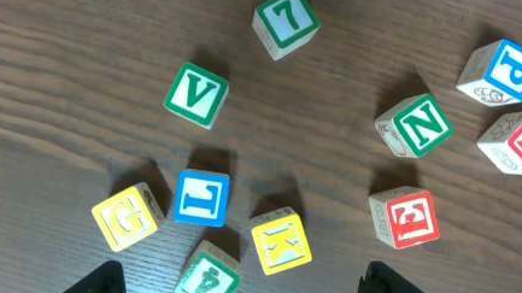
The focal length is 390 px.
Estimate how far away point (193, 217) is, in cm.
23.3
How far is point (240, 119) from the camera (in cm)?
26.4
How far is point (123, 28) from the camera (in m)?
0.262
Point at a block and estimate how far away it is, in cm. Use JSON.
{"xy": [287, 24], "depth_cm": 23.5}
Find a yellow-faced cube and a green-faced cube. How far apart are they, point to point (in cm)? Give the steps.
Yellow-faced cube: pixel (129, 214), depth ~ 23.1 cm
Green-faced cube: pixel (415, 128), depth ~ 23.7 cm
Gap across the image ~ 17.9 cm
Depth gap = 23.7 - 23.1 = 0.6 cm
Total distance = sqrt(gap across the image**2 + depth gap**2) = sqrt(17.9**2 + 0.6**2) = 17.9 cm
